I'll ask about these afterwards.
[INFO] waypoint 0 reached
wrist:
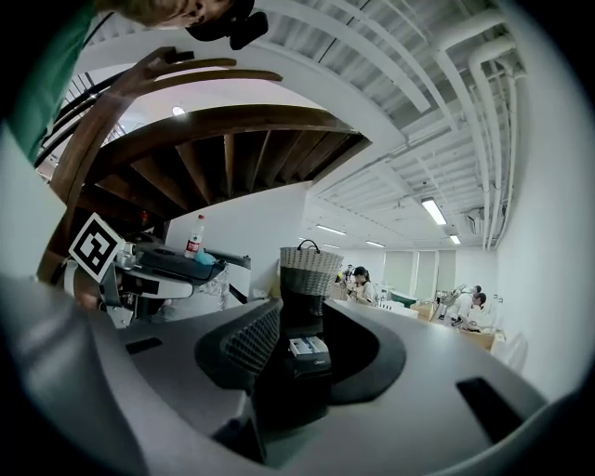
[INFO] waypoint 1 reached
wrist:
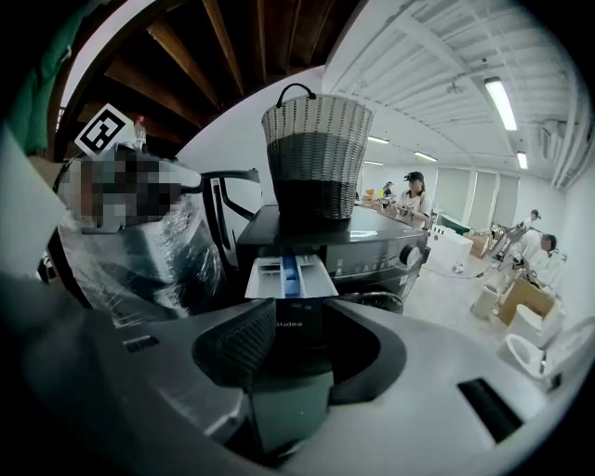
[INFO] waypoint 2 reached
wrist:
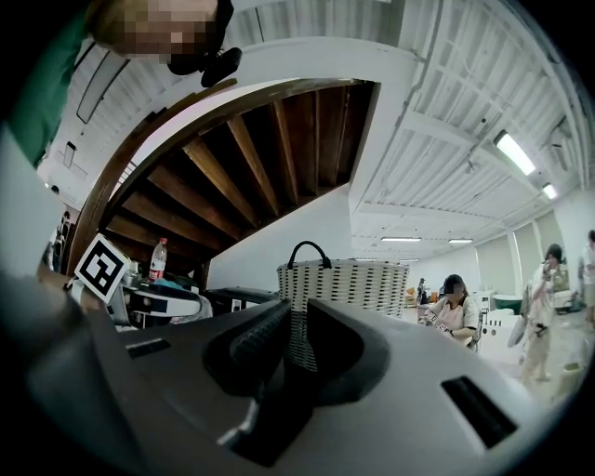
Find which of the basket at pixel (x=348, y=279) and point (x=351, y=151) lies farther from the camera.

Point (x=351, y=151)

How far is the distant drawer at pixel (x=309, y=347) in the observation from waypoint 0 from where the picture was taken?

0.6 meters

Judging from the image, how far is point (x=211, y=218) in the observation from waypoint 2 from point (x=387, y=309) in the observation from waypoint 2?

1.4 meters

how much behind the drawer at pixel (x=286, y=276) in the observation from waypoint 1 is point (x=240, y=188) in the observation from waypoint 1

0.8 meters

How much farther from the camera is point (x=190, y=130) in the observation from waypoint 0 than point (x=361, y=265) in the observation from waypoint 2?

0.2 meters

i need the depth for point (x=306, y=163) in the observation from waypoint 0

1.7 meters

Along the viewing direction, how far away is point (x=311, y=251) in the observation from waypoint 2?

1.6 meters

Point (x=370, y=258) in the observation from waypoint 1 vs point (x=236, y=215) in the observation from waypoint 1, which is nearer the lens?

Point (x=370, y=258) in the observation from waypoint 1

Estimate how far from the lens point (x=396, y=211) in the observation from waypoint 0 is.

2.8 meters

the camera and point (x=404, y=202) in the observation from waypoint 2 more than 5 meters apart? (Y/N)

N

